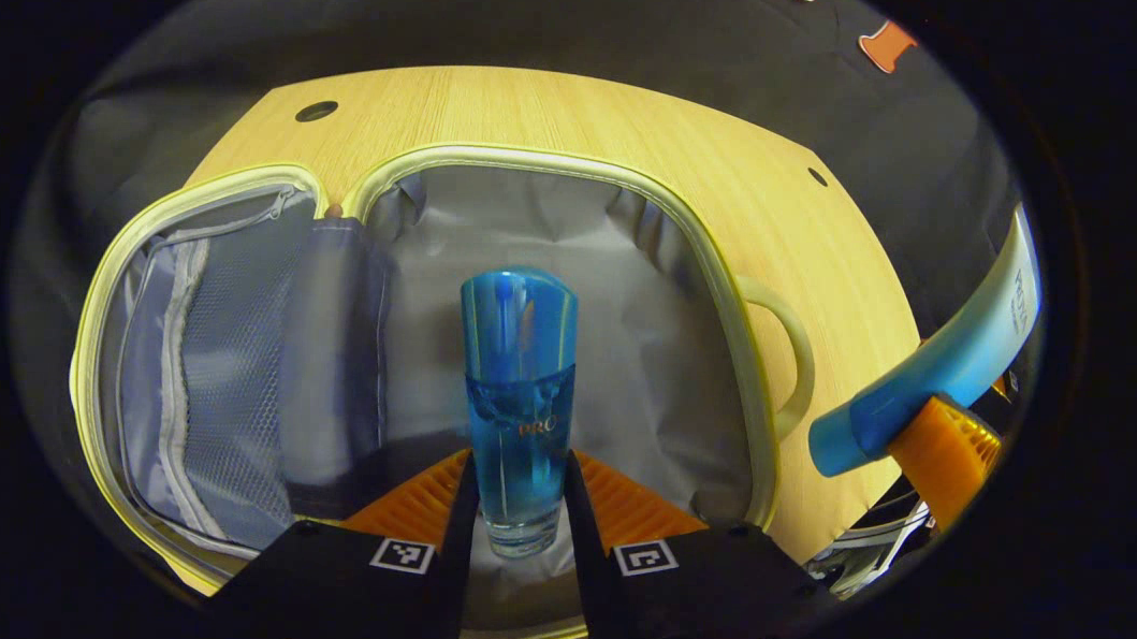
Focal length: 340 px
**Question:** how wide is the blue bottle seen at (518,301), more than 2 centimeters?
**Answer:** Yes

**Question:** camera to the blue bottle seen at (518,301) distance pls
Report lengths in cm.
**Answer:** 9.8 centimeters

